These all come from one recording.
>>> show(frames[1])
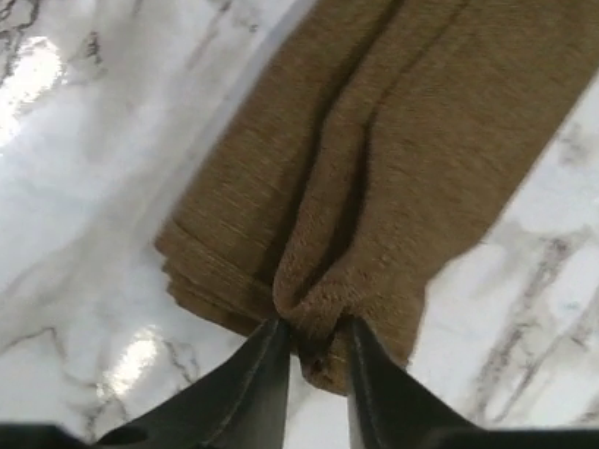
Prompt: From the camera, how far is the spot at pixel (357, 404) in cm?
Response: I'd estimate 8.9 centimetres.

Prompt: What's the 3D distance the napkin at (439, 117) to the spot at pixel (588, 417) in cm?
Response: About 17.7 centimetres.

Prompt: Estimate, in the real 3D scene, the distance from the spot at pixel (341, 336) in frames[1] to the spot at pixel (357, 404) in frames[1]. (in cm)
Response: Estimated: 7.3 centimetres.

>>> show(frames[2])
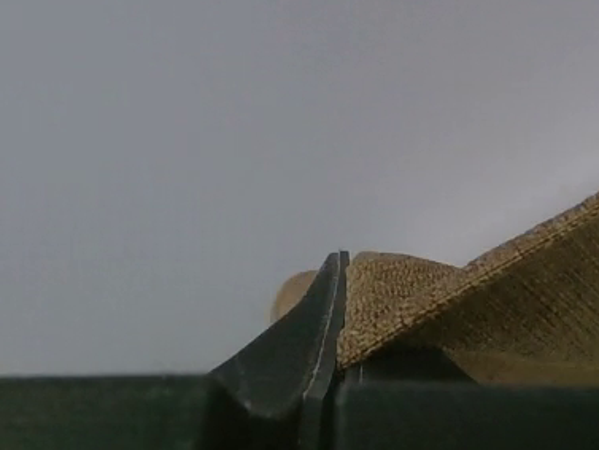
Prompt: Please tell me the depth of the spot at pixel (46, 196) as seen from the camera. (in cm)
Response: About 44.4 centimetres.

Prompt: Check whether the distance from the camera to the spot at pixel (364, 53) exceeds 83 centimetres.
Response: No.

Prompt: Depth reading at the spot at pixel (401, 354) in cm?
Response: 8.7 centimetres.

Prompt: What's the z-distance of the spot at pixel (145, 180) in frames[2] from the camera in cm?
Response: I'd say 44.7 centimetres.

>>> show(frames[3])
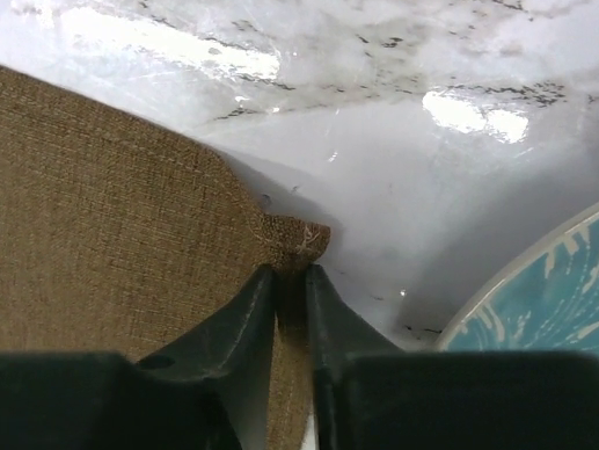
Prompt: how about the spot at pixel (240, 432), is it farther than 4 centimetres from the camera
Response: Yes.

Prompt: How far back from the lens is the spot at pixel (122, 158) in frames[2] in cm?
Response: The camera is 42.9 centimetres from the spot at pixel (122, 158) in frames[2].

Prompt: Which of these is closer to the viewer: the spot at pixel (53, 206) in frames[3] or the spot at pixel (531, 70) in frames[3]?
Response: the spot at pixel (531, 70) in frames[3]

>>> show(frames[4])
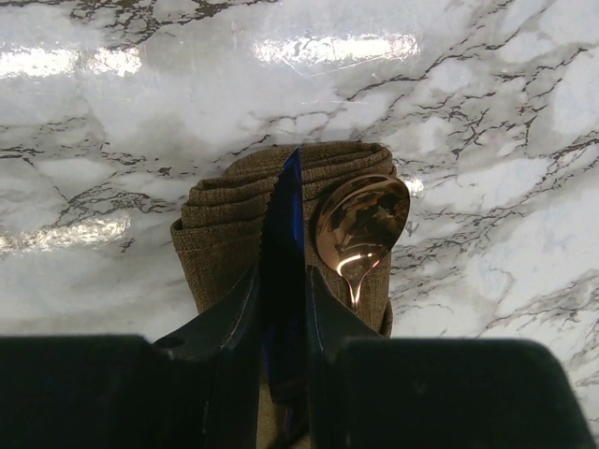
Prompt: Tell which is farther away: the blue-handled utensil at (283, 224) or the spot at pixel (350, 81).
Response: The spot at pixel (350, 81) sits farther back.

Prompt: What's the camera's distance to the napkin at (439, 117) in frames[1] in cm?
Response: Close to 17.5 centimetres.

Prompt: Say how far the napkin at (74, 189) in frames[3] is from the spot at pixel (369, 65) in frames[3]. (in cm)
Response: About 10.7 centimetres.

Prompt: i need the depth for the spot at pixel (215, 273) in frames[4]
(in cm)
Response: Close to 14.1 centimetres.

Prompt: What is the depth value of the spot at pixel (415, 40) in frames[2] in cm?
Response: It's about 39.2 centimetres away.

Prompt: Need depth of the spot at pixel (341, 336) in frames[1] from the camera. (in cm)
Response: The camera is 16.2 centimetres from the spot at pixel (341, 336) in frames[1].

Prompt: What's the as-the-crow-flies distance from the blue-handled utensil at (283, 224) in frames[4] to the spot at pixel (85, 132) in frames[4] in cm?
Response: About 8.1 centimetres apart.

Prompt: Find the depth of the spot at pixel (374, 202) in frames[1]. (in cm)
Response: Roughly 17.0 centimetres.

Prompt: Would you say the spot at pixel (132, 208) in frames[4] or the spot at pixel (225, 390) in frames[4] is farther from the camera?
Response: The spot at pixel (132, 208) in frames[4] lies farther out.

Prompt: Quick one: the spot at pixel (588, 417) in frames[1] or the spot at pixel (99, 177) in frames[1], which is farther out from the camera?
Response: The spot at pixel (588, 417) in frames[1] is deeper.

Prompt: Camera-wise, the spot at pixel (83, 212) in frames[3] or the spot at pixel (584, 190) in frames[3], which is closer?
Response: The spot at pixel (584, 190) in frames[3] is the nearer one.

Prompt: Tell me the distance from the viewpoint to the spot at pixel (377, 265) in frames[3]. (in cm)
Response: That's 14.8 centimetres.

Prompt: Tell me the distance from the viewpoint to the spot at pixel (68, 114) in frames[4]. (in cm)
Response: The camera is 13.0 centimetres from the spot at pixel (68, 114) in frames[4].

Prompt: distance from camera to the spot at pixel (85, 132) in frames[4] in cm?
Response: The camera is 13.3 centimetres from the spot at pixel (85, 132) in frames[4].

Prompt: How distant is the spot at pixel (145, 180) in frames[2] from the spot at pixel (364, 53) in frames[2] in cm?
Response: Around 17.6 centimetres.

